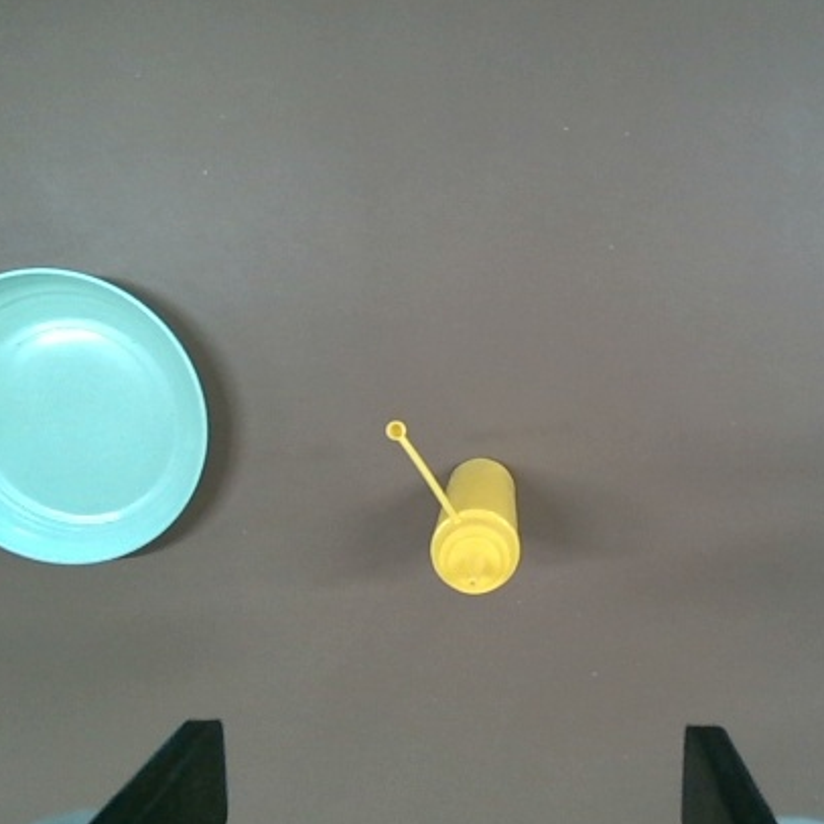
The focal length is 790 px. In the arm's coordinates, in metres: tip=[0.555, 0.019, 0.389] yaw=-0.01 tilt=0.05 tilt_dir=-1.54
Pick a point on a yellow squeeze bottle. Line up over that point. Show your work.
Yellow squeeze bottle: pixel (473, 540)
Spot straight below the gripper: (490, 453)
Error right in the picture ≈ -0.007 m
Error up in the picture ≈ -0.023 m
Picture right, in the arm's axes = (cos(yaw), sin(yaw)) = (cos(-0.01), sin(-0.01)) = (1.000, -0.010)
Picture up, in the arm's axes = (-sin(yaw), cos(yaw)) = (0.010, 1.000)
Move = error right * picture right + error up * picture up = -0.007 * (1.000, -0.010) + (-0.023) * (0.010, 1.000) = (-0.007, -0.023) m
Target = tip + move = (0.555, 0.019) + (-0.007, -0.023) = (0.548, -0.004) m
Length of the move = sqrt((-0.007)^2 + (-0.023)^2) = 0.024 m
Lined up to begin with (within 0.02 m)? 0.024 >= 0.02, so no
